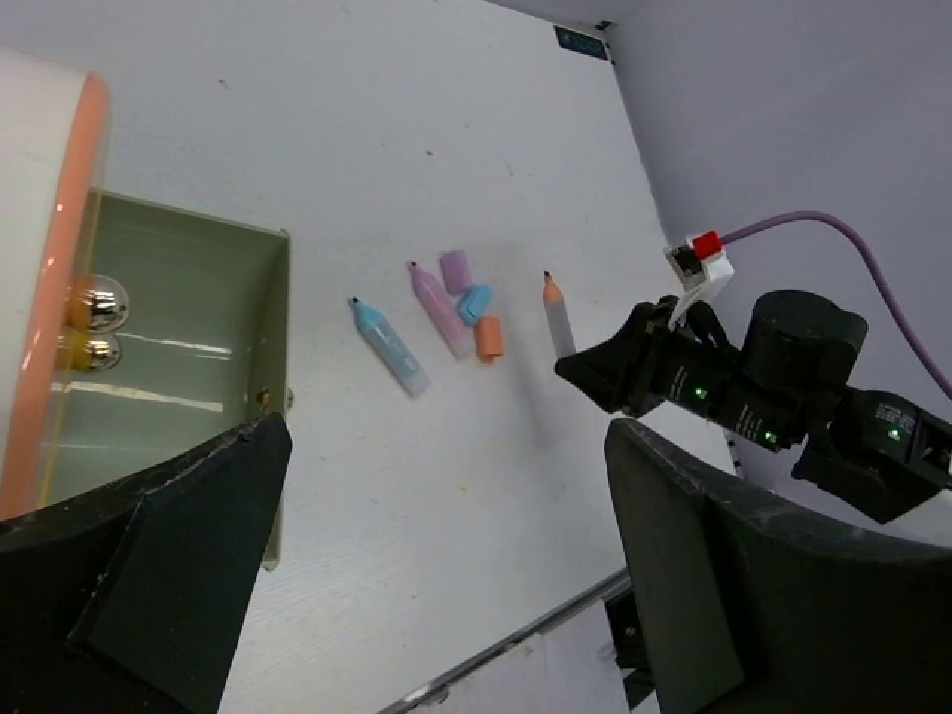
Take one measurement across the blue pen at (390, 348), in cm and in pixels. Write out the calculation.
Actual span ≈ 10.5 cm
Edges: (351, 298), (423, 391)
Span in the image = √((423 - 351)² + (391 - 298)²) = 118 px
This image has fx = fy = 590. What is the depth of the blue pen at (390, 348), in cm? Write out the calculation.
Distance from the camera = focal length · actual span / span in the image = 590 · 10.5 / 118 = 52.5 cm
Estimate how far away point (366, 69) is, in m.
0.585
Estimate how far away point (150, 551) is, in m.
0.088
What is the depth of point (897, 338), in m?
0.693
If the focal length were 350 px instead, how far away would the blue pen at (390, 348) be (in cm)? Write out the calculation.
Distance from the camera = focal length · actual span / span in the image = 350 · 10.5 / 118 = 31.1 cm
